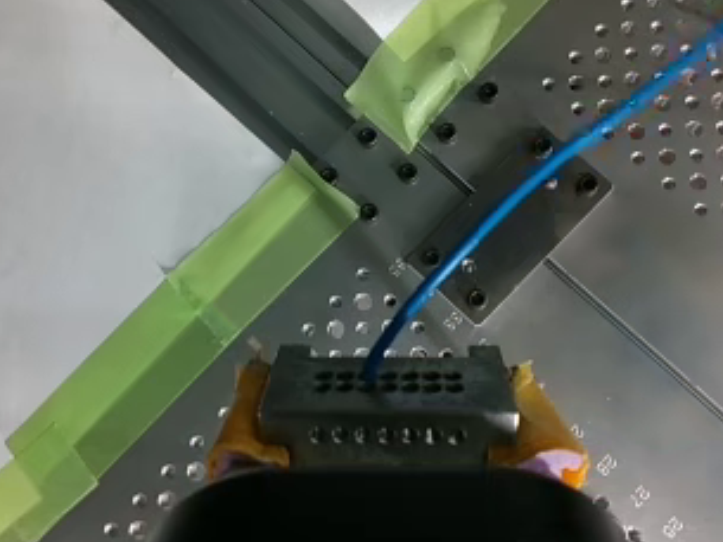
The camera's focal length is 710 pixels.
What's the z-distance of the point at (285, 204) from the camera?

Somewhere near 0.383 m.

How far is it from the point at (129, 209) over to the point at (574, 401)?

Looks like 0.256 m.

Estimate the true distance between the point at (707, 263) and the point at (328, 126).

It's about 0.208 m.

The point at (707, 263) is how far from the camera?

Approximately 0.349 m.

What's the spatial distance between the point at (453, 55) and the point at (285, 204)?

It comes to 0.119 m.

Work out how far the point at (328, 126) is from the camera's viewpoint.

Maybe 0.395 m.

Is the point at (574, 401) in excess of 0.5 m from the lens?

No.

